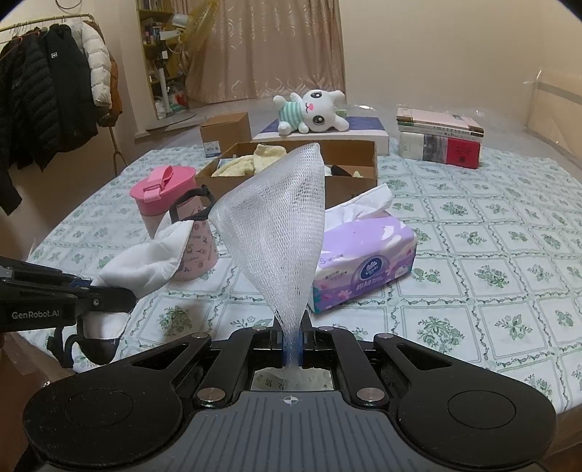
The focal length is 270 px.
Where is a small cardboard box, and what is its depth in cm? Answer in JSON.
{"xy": [352, 156], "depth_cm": 58.0}
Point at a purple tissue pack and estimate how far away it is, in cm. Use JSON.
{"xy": [368, 253], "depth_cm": 26.4}
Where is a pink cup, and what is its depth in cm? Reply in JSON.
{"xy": [166, 184], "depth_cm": 29.2}
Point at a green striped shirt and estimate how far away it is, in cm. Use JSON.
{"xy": [290, 113], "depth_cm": 63.9}
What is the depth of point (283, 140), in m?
0.60
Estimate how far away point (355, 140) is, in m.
0.56
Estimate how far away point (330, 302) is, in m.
0.28
